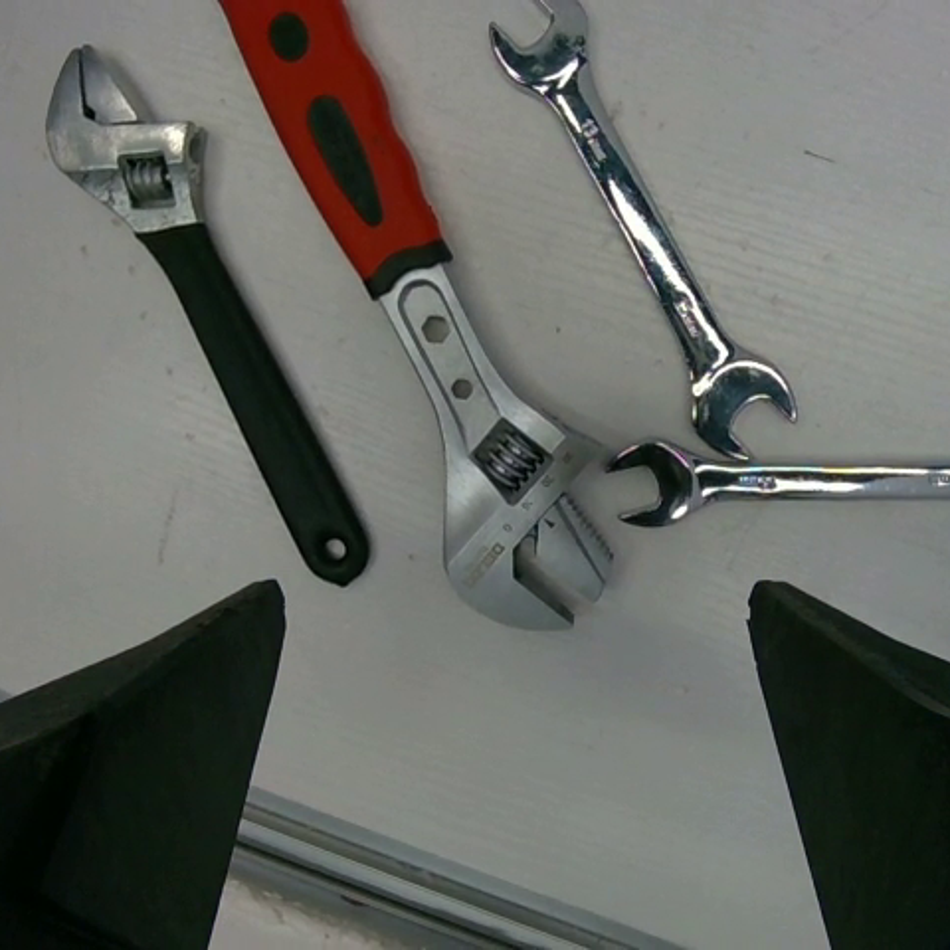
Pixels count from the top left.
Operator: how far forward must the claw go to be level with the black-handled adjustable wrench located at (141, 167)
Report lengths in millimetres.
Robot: 158 mm
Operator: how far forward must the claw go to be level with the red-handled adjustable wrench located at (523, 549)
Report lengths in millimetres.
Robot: 72 mm
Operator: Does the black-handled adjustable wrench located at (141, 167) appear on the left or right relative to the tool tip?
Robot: left
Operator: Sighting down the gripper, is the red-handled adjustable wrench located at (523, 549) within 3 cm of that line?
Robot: no
